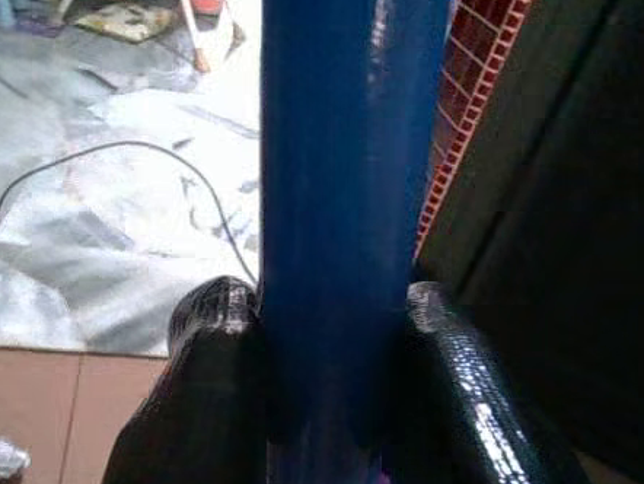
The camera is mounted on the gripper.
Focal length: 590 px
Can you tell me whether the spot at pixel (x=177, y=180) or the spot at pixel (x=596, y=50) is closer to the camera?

the spot at pixel (x=596, y=50)

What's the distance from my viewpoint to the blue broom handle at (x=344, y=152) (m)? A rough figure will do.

0.07 m

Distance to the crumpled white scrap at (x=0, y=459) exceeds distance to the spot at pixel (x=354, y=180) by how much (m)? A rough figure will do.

0.75 m

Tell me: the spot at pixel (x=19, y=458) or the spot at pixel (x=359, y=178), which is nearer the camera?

the spot at pixel (x=359, y=178)

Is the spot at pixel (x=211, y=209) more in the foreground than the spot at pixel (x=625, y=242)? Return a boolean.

false

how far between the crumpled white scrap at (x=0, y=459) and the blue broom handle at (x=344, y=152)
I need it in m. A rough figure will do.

0.95 m

